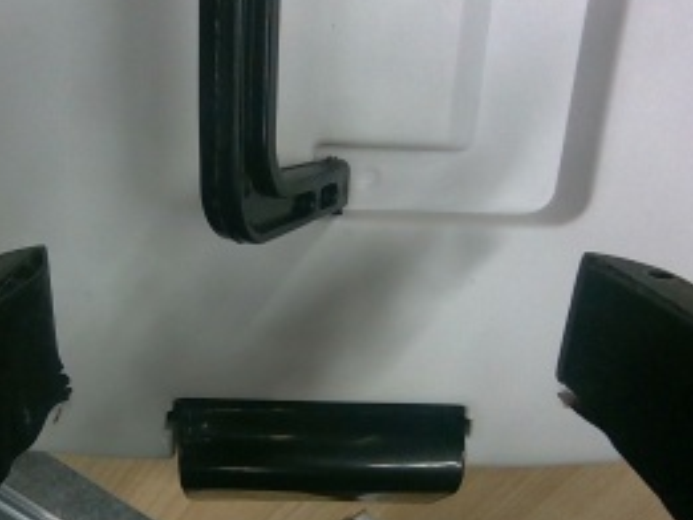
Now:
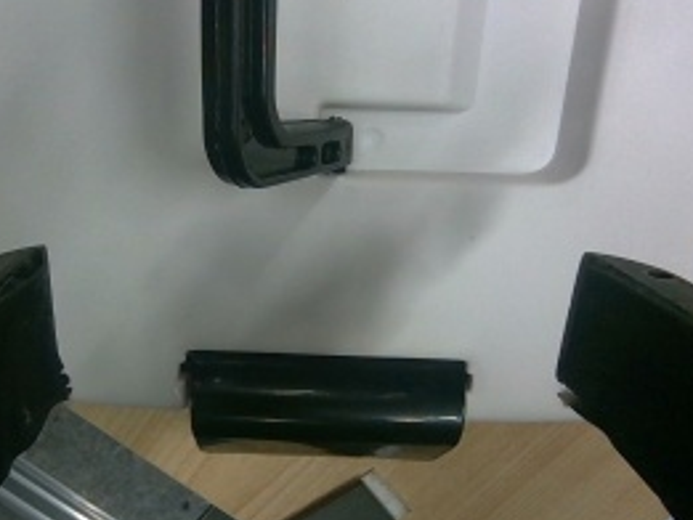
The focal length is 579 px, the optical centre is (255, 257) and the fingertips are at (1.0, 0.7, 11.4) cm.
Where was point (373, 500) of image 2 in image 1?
out of view
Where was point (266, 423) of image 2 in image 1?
[259, 472]
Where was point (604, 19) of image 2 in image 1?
[606, 59]
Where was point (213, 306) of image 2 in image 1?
[202, 352]
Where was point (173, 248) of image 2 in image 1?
[161, 291]
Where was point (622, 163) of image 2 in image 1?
[624, 203]
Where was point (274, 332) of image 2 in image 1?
[265, 379]
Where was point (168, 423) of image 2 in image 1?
[151, 469]
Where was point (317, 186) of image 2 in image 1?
[314, 230]
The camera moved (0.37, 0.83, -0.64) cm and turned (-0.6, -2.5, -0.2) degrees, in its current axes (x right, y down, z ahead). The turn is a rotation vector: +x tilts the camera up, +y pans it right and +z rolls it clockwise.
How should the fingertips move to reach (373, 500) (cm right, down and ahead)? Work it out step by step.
In image 1: out of view, so can't triangulate
Depth ≈ 17.6 cm
Right of the camera = (x − centre x) × depth ÷ focal length = (373 − 255) × 17.6 ÷ 579 = 3.6 cm
Down from the camera = (y − centre y) × depth ÷ focal length = (500 − 257) × 17.6 ÷ 579 = 7.4 cm
From the fingertips = (right, down, depth) − fingertips = (3.6, 7.4, 17.6) − (1.0, 0.7, 11.4) = (2.6, 6.7, 6.2) cm
Is that point where the fingertips would close? no
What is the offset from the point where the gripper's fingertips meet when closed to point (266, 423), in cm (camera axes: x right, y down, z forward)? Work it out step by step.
In image 1: (259, 472)
Lens distortion: small
With the camera's turn undone = (259, 472) rotated by (0.6, 2.5, 0.2) degrees = (283, 465)
Disparity in y = 465 − 423 = 42 px
Pixels from centre = 465 − 257 = 208 px
Depth = (focal length × move down − pixels from centre × move ahead) ÷ disparity = (579 × 0.83 − 208 × (-0.64)) ÷ 42 = (480.57 − (-133.12)) ÷ 42 = 613.69 ÷ 42 = 14.6 cm
Right of the camera = (x − centre x) × depth ÷ focal length = (266 − 255) × 14.6 ÷ 579 = 0.3 cm
Down from the camera = (y − centre y) × depth ÷ focal length = (423 − 257) × 14.6 ÷ 579 = 4.2 cm
From the fingertips = (right, down, depth) − fingertips = (0.3, 4.2, 14.6) − (1.0, 0.7, 11.4) = (-0.7, 3.5, 3.2) cm
Is that point where the fingertips would close? no
